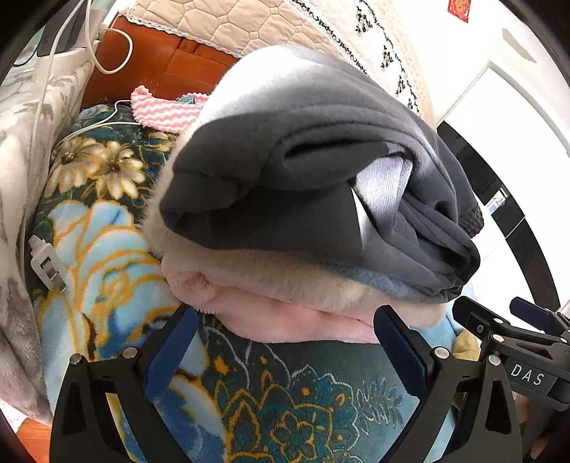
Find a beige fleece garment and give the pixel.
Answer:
(285, 281)

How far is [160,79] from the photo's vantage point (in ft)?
0.756

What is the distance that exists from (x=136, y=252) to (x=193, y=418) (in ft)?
0.343

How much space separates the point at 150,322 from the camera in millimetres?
100

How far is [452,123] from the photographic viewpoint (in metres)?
1.145

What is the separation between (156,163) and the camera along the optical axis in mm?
178

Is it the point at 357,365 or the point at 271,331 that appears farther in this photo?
the point at 357,365

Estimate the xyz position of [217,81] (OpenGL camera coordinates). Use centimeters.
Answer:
(-11.5, 28.7, -29.3)

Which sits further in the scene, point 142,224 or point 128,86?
point 128,86

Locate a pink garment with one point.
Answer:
(303,324)

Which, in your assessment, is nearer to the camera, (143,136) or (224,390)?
(224,390)

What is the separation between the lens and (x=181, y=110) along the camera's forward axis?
0.775 feet

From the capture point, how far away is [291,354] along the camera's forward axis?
0.148m

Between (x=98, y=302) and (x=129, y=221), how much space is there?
0.209 feet

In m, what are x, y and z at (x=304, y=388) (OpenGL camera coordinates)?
(0.015, -0.102, -0.133)

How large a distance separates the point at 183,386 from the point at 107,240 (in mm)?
99

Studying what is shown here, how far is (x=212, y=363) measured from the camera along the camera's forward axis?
0.109 metres

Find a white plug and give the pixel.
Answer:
(46, 263)

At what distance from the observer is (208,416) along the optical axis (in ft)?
0.280

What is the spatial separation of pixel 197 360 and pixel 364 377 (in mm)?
150
